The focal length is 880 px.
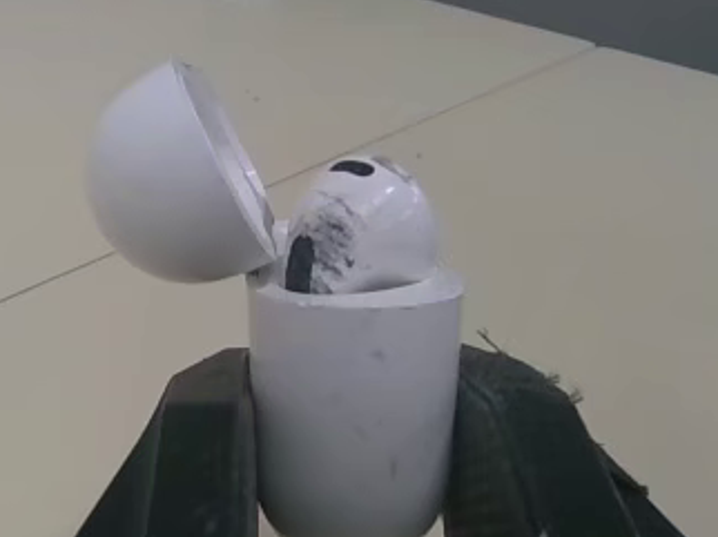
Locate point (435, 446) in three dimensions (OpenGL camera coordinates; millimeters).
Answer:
(7, -16, -79)

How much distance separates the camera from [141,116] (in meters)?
0.078

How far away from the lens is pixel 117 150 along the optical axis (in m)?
0.078

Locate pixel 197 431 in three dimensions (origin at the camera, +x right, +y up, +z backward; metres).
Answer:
(-0.014, -0.014, -0.072)

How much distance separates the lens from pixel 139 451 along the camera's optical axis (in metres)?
0.073

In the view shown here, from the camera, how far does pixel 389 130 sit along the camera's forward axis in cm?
44.7

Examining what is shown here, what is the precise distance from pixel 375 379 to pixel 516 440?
0.49 inches

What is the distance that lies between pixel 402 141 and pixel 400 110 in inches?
1.87

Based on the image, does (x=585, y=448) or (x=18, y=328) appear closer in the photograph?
(x=585, y=448)

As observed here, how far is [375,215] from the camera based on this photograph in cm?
7.8

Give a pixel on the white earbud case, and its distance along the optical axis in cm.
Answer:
(353, 415), 7.6 cm

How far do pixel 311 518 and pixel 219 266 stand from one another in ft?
0.081

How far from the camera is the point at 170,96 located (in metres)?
0.078

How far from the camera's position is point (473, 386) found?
0.266ft

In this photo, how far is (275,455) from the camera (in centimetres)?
8.0
